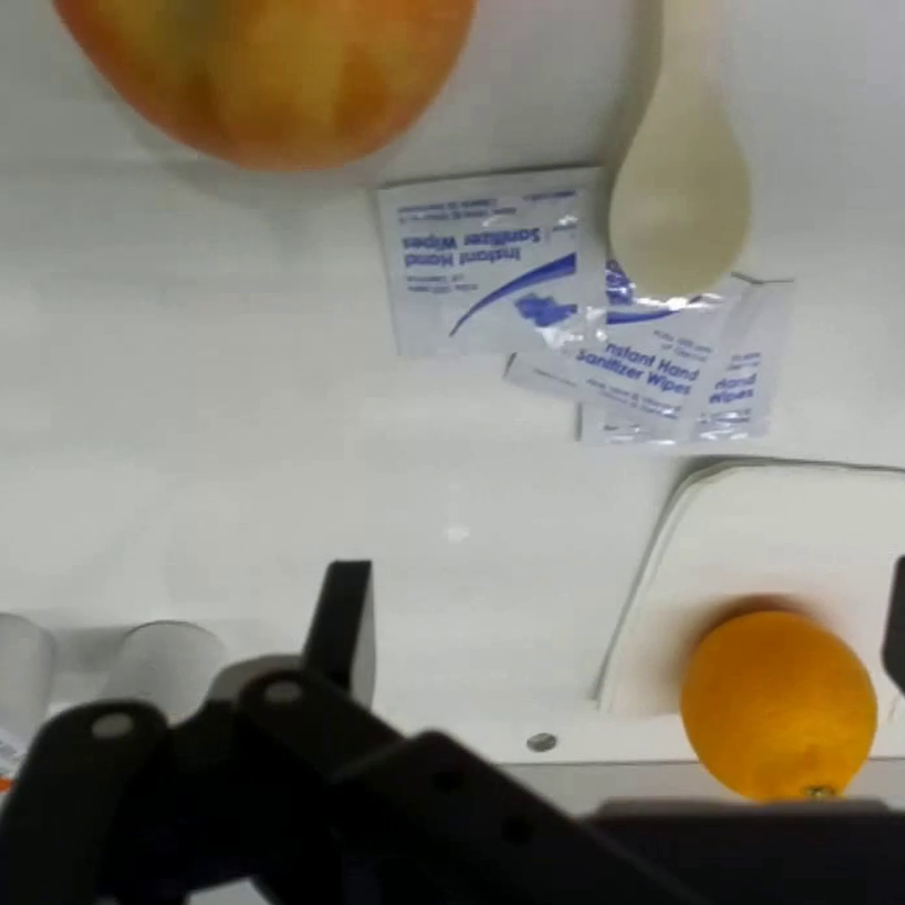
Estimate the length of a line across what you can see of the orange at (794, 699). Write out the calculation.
True span ≈ 6.3 cm
Endpoints: (678, 699), (876, 699)
Span in the image = 876 - 678 = 198 px
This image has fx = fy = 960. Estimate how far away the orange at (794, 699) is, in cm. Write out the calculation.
Depth = focal length × true span / span in the image = 960 × 6.3 / 198 = 30.5 cm
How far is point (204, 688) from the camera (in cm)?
31.6
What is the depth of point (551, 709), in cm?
36.9
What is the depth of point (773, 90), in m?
0.224
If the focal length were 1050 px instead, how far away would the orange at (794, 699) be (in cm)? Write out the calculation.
Depth = focal length × true span / span in the image = 1050 × 6.3 / 198 = 33.4 cm
